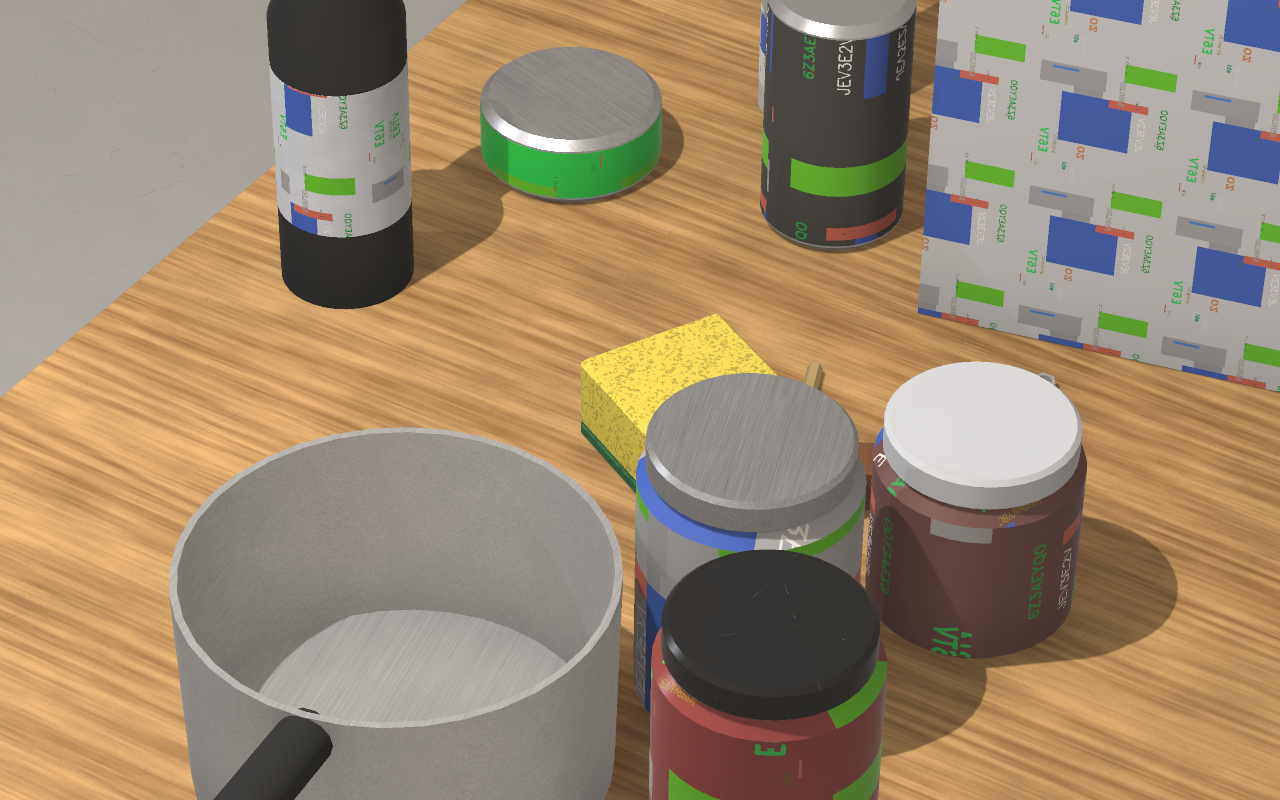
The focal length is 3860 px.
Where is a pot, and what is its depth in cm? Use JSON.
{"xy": [399, 625], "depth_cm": 155.8}
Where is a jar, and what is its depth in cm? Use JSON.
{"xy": [976, 510], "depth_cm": 150.2}
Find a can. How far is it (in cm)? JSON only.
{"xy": [571, 124], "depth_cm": 178.0}
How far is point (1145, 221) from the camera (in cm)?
165.7
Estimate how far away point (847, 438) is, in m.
1.46
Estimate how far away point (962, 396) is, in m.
1.53
